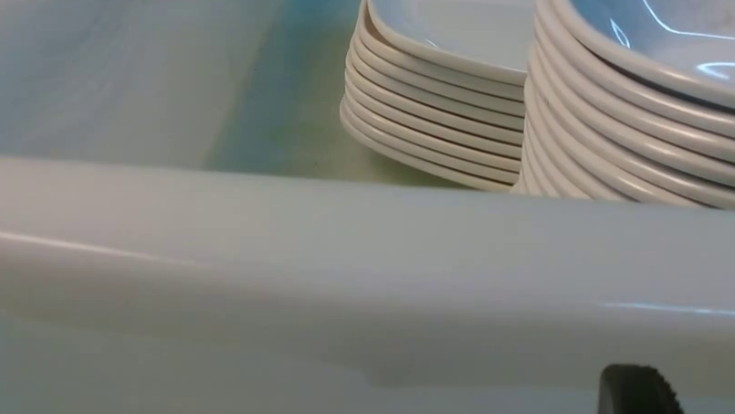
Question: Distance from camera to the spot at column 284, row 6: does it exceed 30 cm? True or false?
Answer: true

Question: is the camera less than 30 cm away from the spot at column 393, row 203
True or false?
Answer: true

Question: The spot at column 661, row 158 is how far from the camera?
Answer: 19.8 cm

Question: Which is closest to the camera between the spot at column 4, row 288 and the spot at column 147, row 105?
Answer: the spot at column 4, row 288

